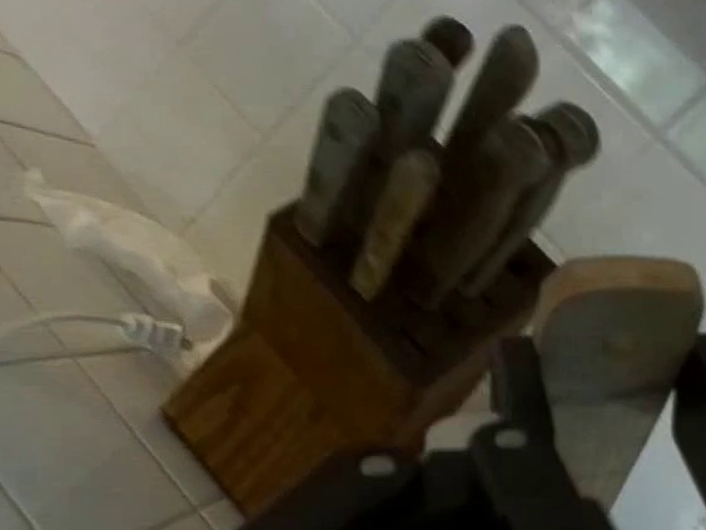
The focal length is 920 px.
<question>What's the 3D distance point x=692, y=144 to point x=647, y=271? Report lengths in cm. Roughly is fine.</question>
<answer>54 cm</answer>
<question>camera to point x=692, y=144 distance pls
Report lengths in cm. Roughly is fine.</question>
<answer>65 cm</answer>
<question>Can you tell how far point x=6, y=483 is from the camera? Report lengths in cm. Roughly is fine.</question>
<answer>41 cm</answer>
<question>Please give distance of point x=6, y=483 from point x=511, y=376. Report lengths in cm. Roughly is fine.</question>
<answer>32 cm</answer>
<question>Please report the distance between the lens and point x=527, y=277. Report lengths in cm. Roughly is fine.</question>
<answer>47 cm</answer>
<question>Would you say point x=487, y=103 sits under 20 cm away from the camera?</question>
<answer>No</answer>
